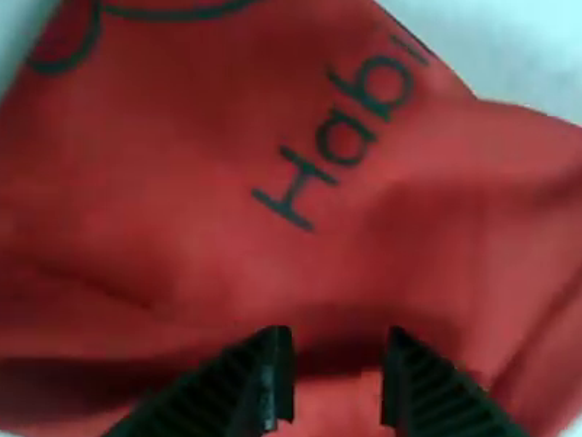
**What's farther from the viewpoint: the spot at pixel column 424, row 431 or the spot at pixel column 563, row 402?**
spot at pixel column 563, row 402

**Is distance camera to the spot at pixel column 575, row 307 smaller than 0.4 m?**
Yes

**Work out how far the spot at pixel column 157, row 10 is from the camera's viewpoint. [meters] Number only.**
0.155

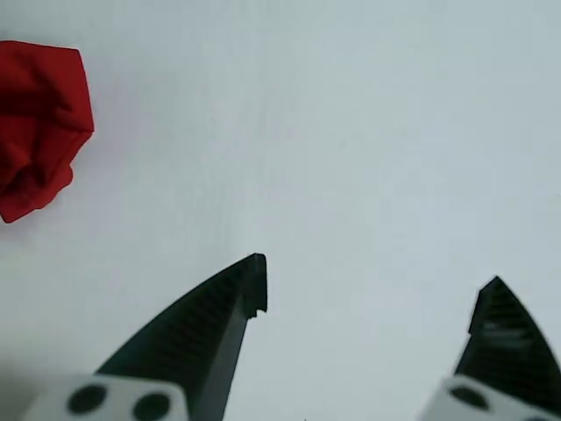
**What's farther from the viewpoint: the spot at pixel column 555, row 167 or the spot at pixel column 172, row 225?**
spot at pixel column 555, row 167

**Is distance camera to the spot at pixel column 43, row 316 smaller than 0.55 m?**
Yes

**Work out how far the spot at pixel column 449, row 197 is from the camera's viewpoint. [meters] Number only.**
0.315

